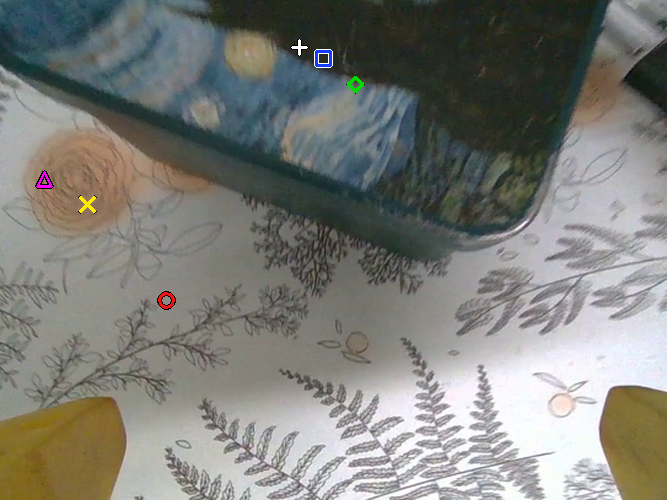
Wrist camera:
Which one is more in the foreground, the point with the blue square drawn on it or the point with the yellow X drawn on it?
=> The point with the blue square drawn on it is the nearer one.
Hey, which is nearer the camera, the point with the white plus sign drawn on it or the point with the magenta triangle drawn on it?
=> Going with the point with the white plus sign drawn on it.
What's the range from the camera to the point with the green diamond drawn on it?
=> Approximately 3.9 in.
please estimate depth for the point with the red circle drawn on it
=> That's 6.7 in.
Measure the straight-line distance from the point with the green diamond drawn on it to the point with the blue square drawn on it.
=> It's about 0.4 in.
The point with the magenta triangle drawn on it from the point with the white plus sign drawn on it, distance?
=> Looks like 5.0 in.
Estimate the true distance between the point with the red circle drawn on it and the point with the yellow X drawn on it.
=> Somewhere around 1.8 in.
